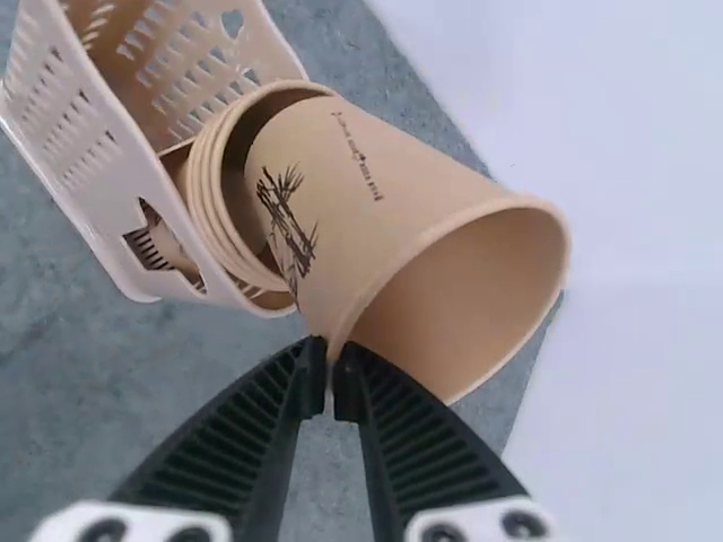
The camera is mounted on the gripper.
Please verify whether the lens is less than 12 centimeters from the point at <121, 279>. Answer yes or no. no
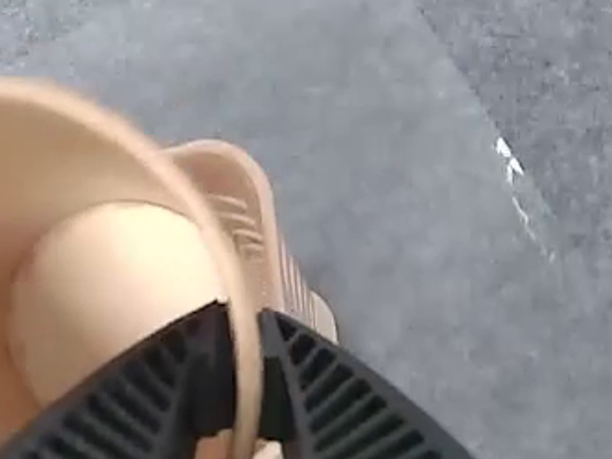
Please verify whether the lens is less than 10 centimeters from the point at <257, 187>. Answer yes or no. no
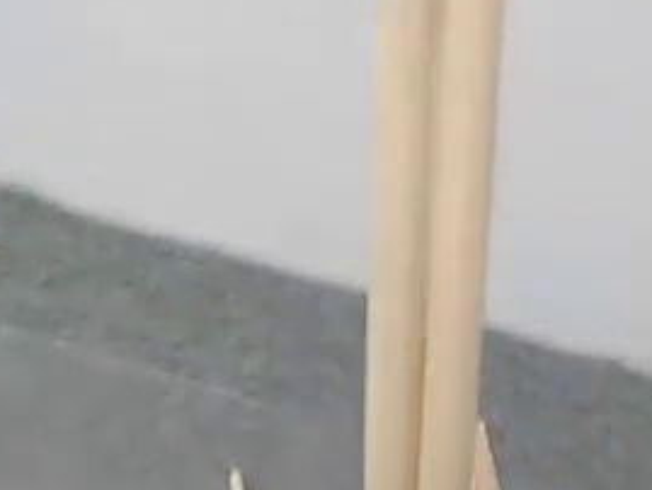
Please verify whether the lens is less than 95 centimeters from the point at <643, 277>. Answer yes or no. yes
